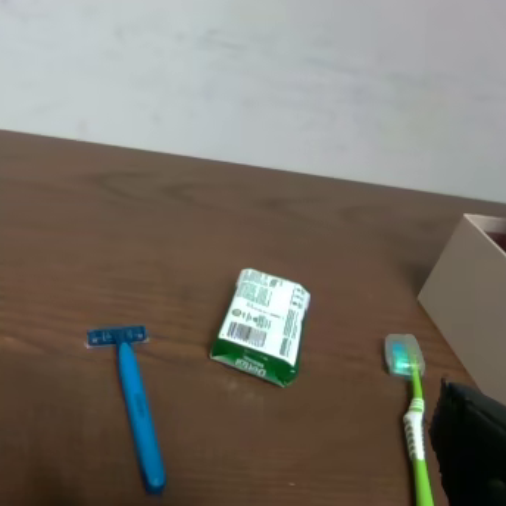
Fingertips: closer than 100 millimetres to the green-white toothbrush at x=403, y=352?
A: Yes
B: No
B

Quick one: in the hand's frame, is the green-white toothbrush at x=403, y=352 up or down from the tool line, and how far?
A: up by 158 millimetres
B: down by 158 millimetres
B

